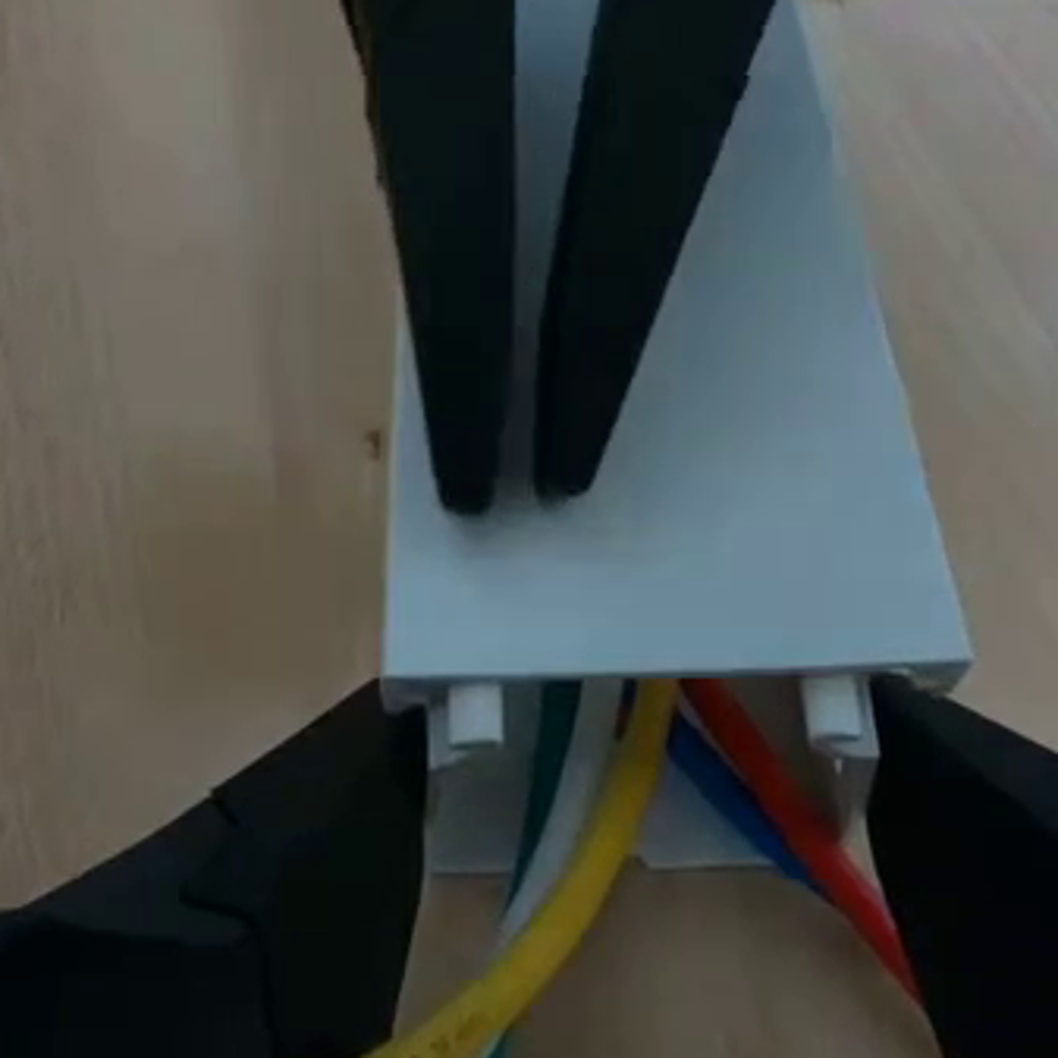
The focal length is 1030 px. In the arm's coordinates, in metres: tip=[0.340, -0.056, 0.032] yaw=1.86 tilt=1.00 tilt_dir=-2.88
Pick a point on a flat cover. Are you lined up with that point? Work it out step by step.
Flat cover: pixel (720, 447)
Where the gripper would land if lowered vertically: (641, 720)
Gap right in the picture: about 0.006 m
Gap up in the picture: about 0.020 m
Picture right, in the arm's axes = (cos(yaw), sin(yaw)) = (cos(1.86), sin(1.86)) = (-0.285, 0.958)
Picture up, in the arm's axes = (-sin(yaw), cos(yaw)) = (-0.958, -0.285)
Move = gap right * picture right + gap up * picture up = 0.006 * (-0.285, 0.958) + 0.020 * (-0.958, -0.285) = (-0.021, 0.000) m
New position = tip + move = (0.340, -0.056) + (-0.021, 0.000) = (0.319, -0.056) m
Distance to move = sqrt((-0.021)^2 + 0.000^2) = 0.021 m
Lined up (within 0.02 m)? 0.021 >= 0.02, so no
